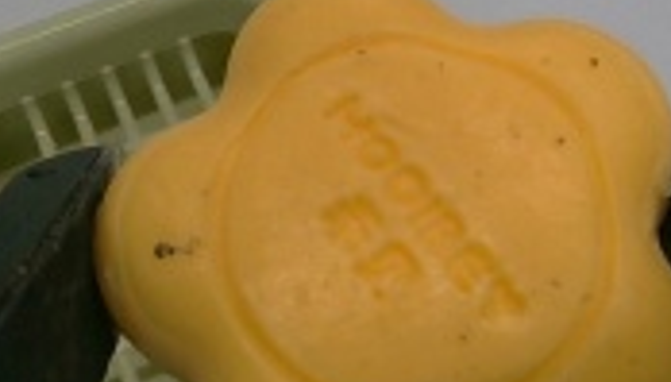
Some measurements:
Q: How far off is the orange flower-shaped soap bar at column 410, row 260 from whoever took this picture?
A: Approximately 73 mm
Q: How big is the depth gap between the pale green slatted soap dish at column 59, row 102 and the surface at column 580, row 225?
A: Approximately 97 mm
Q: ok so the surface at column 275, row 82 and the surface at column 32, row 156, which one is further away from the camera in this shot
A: The surface at column 32, row 156
